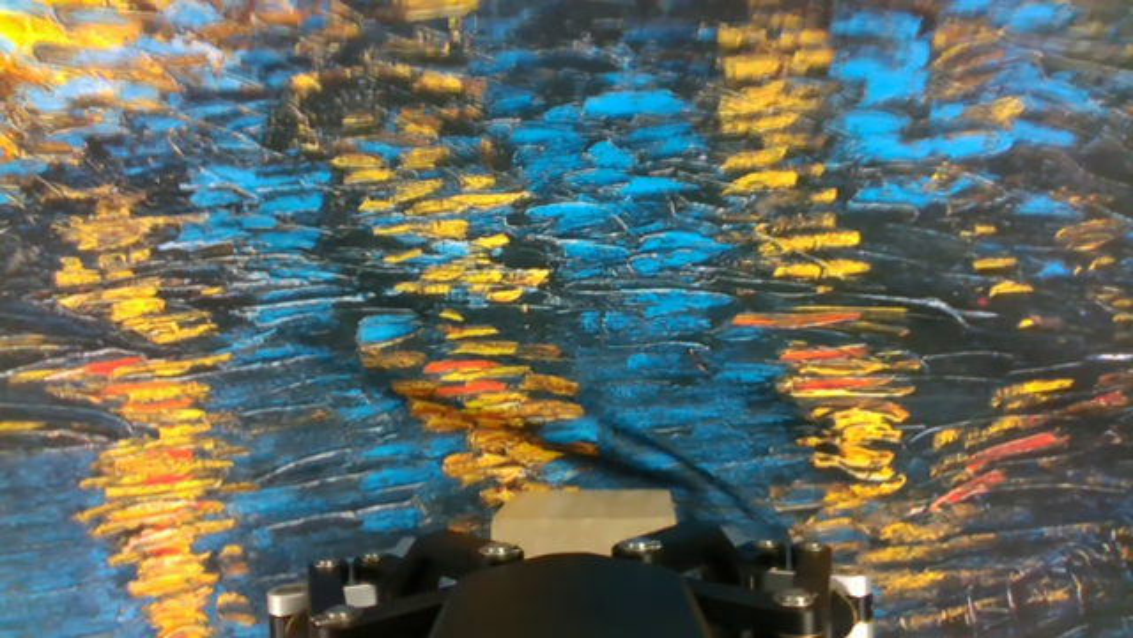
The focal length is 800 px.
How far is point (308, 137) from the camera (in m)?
0.33
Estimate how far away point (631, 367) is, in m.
0.32
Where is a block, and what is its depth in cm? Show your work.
Pixel: (553, 521)
Opposite edges: (492, 526), (674, 518)
Size in pixels = sqrt((674 - 492)^2 + (526 - 518)^2) = 182 px
Real size: about 6.0 cm
Distance from the camera = focal length * real size / size in pixels = 800 * 6.0 / 182 = 26.4 cm
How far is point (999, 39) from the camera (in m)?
0.31
